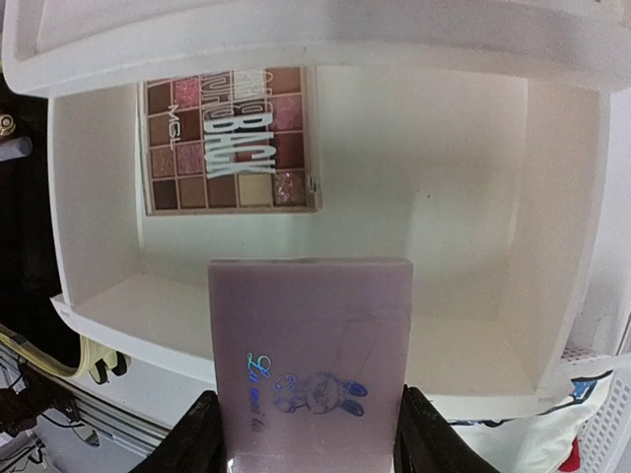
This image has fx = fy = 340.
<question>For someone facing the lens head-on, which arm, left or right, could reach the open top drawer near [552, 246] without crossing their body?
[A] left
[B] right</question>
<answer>[A]</answer>
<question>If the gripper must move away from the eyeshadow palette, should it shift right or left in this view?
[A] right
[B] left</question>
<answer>[A]</answer>
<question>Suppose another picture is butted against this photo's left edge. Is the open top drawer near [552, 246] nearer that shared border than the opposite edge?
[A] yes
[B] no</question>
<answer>[B]</answer>
